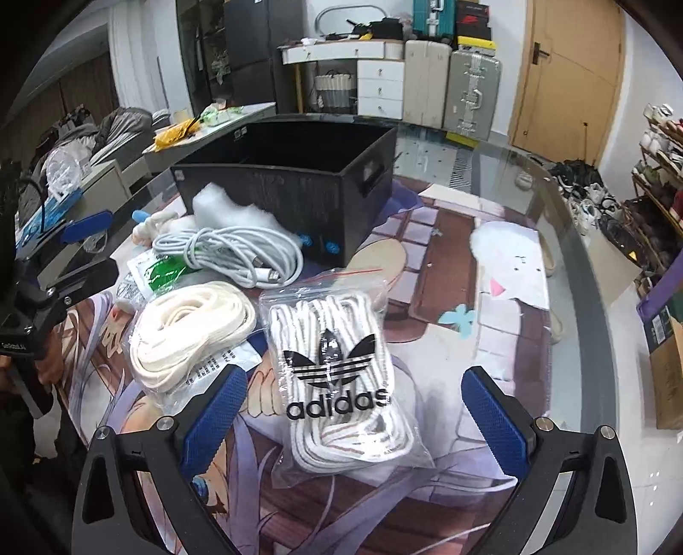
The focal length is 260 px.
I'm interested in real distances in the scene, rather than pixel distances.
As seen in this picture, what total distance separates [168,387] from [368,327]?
0.367 feet

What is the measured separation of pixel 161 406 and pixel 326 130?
0.873ft

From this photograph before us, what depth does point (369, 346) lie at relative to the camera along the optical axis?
0.404ft

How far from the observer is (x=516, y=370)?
0.456 ft

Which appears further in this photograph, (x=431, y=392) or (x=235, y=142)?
(x=235, y=142)

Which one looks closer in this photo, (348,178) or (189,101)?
(348,178)

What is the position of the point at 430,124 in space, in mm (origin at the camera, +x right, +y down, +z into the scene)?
(552, -1245, 1546)

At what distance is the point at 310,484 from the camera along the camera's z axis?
0.104 m

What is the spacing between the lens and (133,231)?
0.646 ft

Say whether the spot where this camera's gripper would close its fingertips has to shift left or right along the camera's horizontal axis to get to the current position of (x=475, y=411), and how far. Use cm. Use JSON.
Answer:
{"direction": "right", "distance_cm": 4.8}

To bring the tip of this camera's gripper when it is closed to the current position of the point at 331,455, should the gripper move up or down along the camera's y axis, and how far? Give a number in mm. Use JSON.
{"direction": "down", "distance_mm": 29}

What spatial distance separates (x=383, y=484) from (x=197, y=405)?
93 millimetres

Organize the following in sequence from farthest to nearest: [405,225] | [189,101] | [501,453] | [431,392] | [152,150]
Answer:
1. [189,101]
2. [152,150]
3. [405,225]
4. [431,392]
5. [501,453]

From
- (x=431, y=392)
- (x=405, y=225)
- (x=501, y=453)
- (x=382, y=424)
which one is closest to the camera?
(x=501, y=453)

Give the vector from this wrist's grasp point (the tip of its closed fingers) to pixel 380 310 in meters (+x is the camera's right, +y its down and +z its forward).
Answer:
(0.014, -0.028, 0.025)

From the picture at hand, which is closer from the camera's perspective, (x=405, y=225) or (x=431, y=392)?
(x=431, y=392)

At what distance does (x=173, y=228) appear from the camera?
0.200 meters

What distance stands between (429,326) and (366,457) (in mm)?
93

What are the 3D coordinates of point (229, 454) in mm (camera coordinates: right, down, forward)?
(-67, 85, 110)

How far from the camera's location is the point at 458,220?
23.2 cm

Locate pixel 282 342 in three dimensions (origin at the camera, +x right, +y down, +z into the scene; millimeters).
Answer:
(-37, 24, 131)

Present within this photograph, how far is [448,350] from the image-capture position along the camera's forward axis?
15.0 centimetres

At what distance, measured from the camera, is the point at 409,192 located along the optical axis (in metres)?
0.262

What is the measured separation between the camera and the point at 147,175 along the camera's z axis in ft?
4.195

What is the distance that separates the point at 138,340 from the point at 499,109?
2541 millimetres

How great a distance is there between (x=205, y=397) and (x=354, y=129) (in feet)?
0.794

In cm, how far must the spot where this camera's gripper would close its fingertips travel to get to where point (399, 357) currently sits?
3.2
